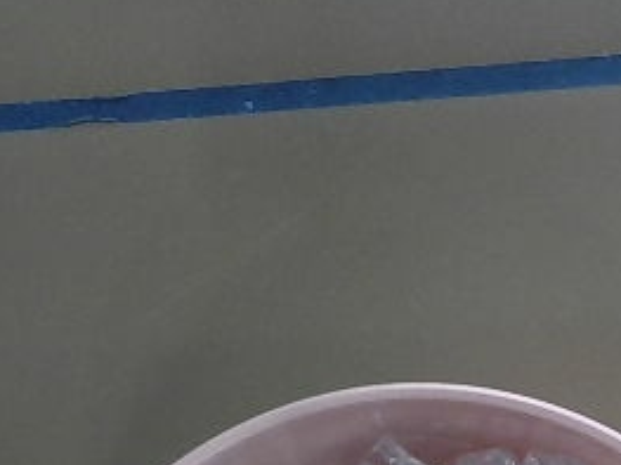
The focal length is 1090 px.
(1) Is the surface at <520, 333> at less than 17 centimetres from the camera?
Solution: No.
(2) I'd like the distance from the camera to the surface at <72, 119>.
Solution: That's 39.2 centimetres.
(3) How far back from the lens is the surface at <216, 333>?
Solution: The depth is 37.5 centimetres.
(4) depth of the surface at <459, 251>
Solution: 35.9 centimetres or so.
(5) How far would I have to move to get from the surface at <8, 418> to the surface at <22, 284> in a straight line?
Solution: Around 4.5 centimetres, point to point.
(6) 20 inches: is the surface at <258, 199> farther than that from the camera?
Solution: No.
